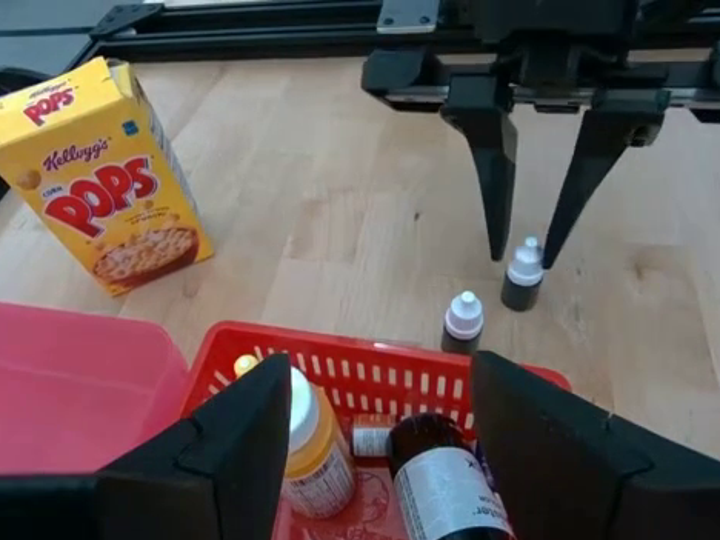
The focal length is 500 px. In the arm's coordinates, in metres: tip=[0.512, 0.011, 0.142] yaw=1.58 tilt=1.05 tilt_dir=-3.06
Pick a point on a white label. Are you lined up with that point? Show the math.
White label: at (448, 500)
Going straight down, the gripper lands at: (394, 505)
Offset right in the picture ≈ 0.018 m
Offset up in the picture ≈ -0.003 m
Picture right, in the arm's axes = (cos(yaw), sin(yaw)) = (cos(1.58), sin(1.58)) = (-0.009, 1.000)
Picture up, in the arm's axes = (-sin(yaw), cos(yaw)) = (-1.000, -0.009)
Move = offset right × picture right + offset up × picture up = 0.018 × (-0.009, 1.000) + (-0.003) × (-1.000, -0.009) = (0.003, 0.018) m
Target = tip + move = (0.512, 0.011) + (0.003, 0.018) = (0.515, 0.029) m
Distance to move = √(0.003² + 0.018²) = 0.018 m
Lined up (within 0.02 m)? 0.018 < 0.02, so yes
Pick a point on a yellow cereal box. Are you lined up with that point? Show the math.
Yellow cereal box: at (79, 153)
Going straight down, the gripper lands at: (394, 505)
Offset right in the picture ≈ -0.139 m
Offset up in the picture ≈ 0.145 m
Picture right, in the arm's axes = (cos(yaw), sin(yaw)) = (cos(1.58), sin(1.58)) = (-0.009, 1.000)
Picture up, in the arm's axes = (-sin(yaw), cos(yaw)) = (-1.000, -0.009)
Move = offset right × picture right + offset up × picture up = -0.139 × (-0.009, 1.000) + 0.145 × (-1.000, -0.009) = (-0.144, -0.140) m
Target = tip + move = (0.512, 0.011) + (-0.144, -0.140) = (0.368, -0.129) m
Distance to move = √((-0.144)² + (-0.140)²) = 0.201 m
Lined up (within 0.02 m)? 0.201 ≥ 0.02, so no
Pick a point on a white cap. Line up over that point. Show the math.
White cap: at (462, 317)
Going straight down, the gripper lands at: (394, 505)
Offset right in the picture ≈ 0.037 m
Offset up in the picture ≈ 0.079 m
Picture right, in the arm's axes = (cos(yaw), sin(yaw)) = (cos(1.58), sin(1.58)) = (-0.009, 1.000)
Picture up, in the arm's axes = (-sin(yaw), cos(yaw)) = (-1.000, -0.009)
Move = offset right × picture right + offset up × picture up = 0.037 × (-0.009, 1.000) + 0.079 × (-1.000, -0.009) = (-0.079, 0.036) m
Target = tip + move = (0.512, 0.011) + (-0.079, 0.036) = (0.433, 0.047) m
Distance to move = √((-0.079)² + 0.036²) = 0.087 m
Lined up already (within 0.02 m)? 0.087 ≥ 0.02, so no
